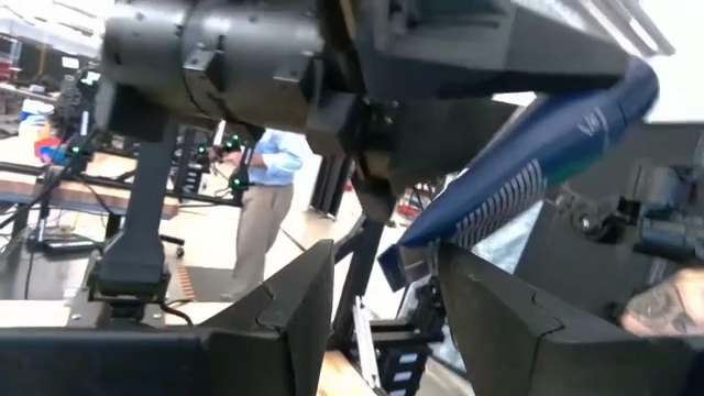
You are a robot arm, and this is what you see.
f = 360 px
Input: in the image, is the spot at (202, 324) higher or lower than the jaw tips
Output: In the image, the spot at (202, 324) appears lower than the jaw tips.
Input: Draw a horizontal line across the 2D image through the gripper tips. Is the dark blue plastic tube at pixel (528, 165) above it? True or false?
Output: True.
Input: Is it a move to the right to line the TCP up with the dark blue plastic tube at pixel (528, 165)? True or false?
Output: True.
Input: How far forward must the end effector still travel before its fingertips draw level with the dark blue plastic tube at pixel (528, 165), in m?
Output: 0.007 m in the pointing direction.
